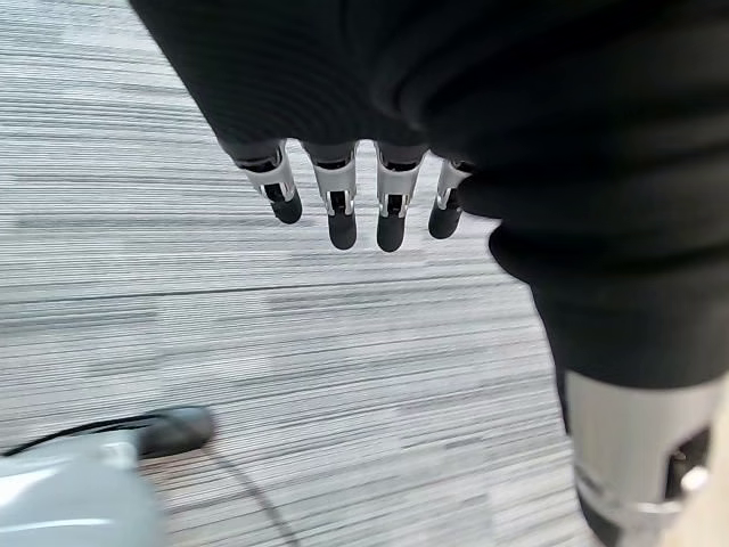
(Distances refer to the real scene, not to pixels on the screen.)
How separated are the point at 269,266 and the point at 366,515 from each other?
0.407 m

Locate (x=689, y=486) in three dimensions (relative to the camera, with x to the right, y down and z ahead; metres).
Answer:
(0.060, 0.036, 0.066)

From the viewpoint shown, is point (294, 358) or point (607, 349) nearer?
point (607, 349)

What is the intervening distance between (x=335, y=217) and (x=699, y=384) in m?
0.145

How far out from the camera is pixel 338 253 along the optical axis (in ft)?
1.813

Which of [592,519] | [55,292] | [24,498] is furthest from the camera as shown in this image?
[55,292]

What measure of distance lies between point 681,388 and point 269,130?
0.308 ft

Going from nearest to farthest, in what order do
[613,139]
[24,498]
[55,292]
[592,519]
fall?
[613,139]
[592,519]
[24,498]
[55,292]

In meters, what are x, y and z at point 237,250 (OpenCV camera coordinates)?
(-0.192, -0.065, 0.506)

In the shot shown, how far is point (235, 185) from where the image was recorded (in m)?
0.506

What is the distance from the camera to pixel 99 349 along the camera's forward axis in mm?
467

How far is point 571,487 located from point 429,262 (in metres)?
0.505

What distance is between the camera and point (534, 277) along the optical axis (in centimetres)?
6.4

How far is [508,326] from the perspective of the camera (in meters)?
0.642

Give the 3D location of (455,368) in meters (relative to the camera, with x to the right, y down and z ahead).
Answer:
(0.141, 0.125, 0.607)

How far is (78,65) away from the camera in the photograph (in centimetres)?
46.2

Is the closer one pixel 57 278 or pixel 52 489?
pixel 52 489

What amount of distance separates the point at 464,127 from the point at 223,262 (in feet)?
1.635

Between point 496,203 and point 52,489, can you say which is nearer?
point 496,203

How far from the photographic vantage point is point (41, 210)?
1.489 feet

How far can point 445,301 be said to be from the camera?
1.989 ft

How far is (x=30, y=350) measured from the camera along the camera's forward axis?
441 millimetres

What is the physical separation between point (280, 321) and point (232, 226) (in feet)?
0.499
